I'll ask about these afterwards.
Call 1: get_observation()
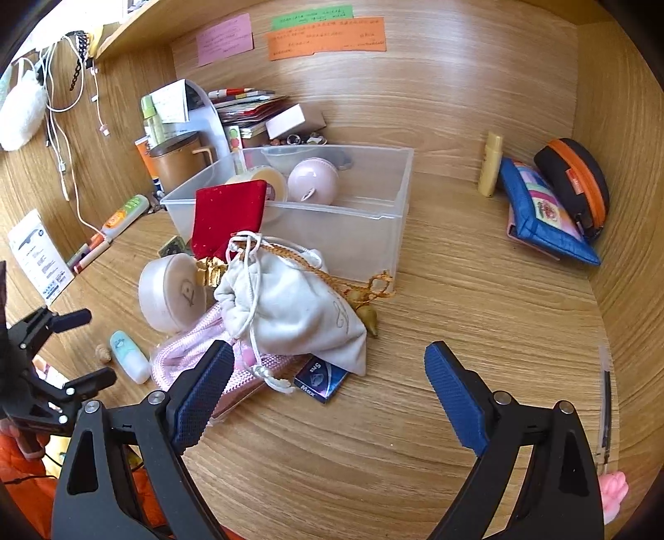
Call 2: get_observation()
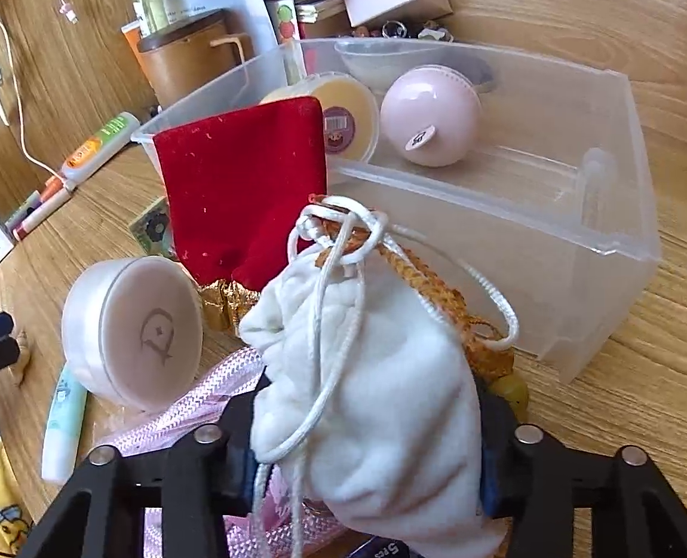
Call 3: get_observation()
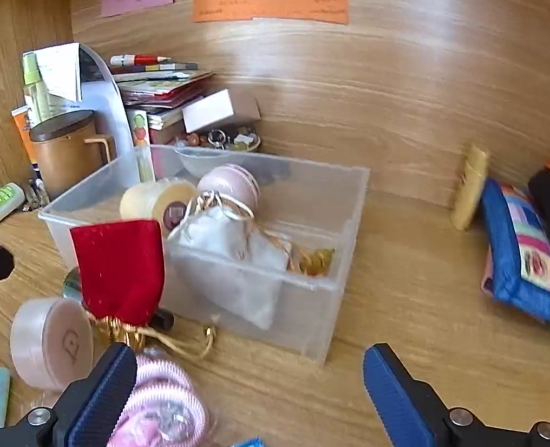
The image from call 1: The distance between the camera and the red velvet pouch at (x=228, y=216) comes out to 19 cm.
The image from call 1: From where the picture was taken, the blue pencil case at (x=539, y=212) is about 20 cm away.
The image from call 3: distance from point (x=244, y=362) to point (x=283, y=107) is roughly 33 cm
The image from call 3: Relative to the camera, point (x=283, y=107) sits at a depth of 43 cm.
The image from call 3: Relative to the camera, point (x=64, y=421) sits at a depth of 6 cm.
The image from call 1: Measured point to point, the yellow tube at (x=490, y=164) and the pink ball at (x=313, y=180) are 26 cm apart.
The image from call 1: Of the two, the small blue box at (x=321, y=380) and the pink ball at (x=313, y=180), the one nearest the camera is the small blue box.
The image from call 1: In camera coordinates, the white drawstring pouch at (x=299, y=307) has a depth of 14 cm.
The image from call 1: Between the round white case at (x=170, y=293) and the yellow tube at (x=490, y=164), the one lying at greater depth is the yellow tube.
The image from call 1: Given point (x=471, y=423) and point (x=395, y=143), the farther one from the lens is point (x=395, y=143).
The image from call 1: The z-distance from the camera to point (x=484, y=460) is 4 cm.
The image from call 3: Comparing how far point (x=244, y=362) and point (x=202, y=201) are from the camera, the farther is point (x=202, y=201).
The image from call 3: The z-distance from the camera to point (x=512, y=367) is 20 cm.
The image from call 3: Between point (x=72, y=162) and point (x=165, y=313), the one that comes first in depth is point (x=165, y=313).
